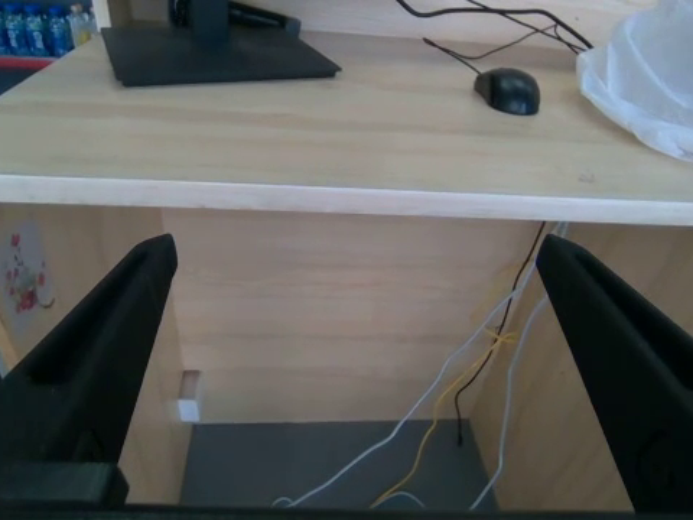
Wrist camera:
Quick check: how far is the black mouse at (508, 91) from pixel (311, 296)?
(A) 61.8 centimeters (B) 208.0 centimeters (C) 92.6 centimeters (D) 138.8 centimeters
(A) 61.8 centimeters
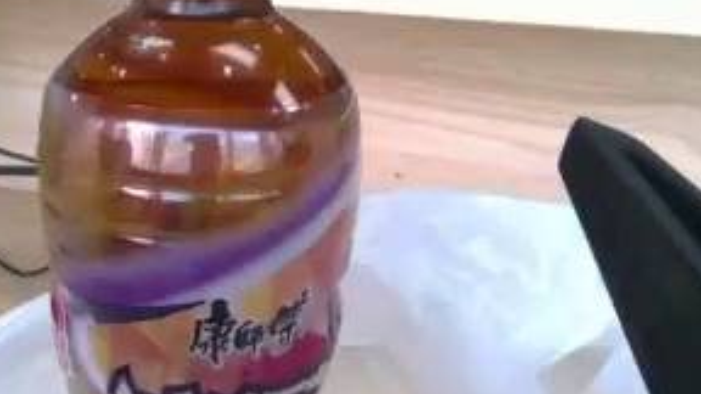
Quick check: how far is the tea bottle at (203, 229) from the white shopping bag at (524, 349)?
(A) 2.8 centimeters (B) 5.8 centimeters (C) 11.9 centimeters (D) 1.4 centimeters
(C) 11.9 centimeters
